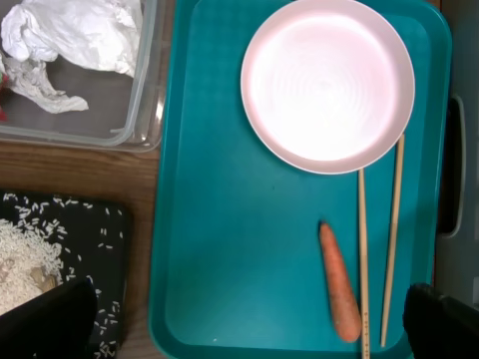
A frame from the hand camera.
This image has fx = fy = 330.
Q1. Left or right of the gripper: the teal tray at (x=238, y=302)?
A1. left

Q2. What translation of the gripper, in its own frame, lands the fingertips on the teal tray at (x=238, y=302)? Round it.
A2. 1 cm left, 20 cm down, 19 cm forward

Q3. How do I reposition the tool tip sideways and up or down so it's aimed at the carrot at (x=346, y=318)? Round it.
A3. 10 cm right, 20 cm down

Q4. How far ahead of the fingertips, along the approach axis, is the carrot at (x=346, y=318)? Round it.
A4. 17 cm

